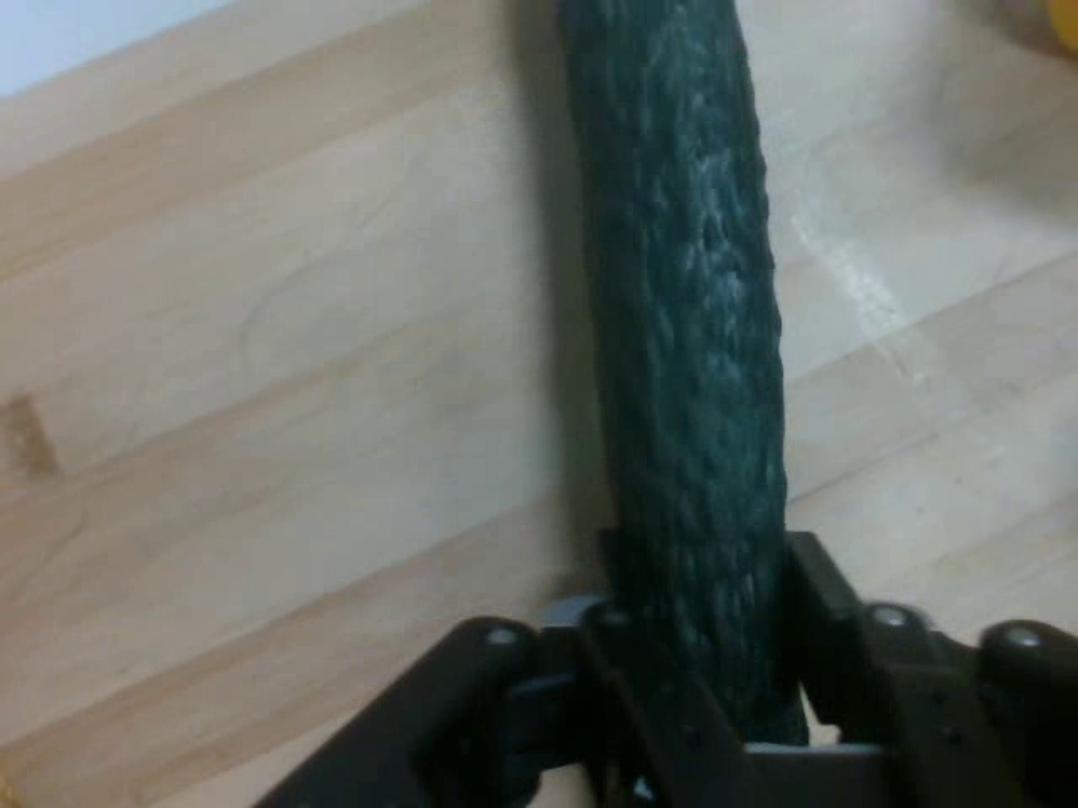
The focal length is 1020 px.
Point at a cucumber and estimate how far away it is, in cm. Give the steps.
Location: (683, 335)
Edges: (598, 380), (781, 361)
Apparent size = √((781 - 598)² + (380 - 361)²) = 184 px
Physical size ≈ 3.1 cm
Distance from the camera = focal length × physical size / apparent size = 1020 × 3.1 / 184 = 17.2 cm
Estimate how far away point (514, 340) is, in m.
0.229
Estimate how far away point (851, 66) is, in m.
0.243
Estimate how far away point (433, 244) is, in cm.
23.4
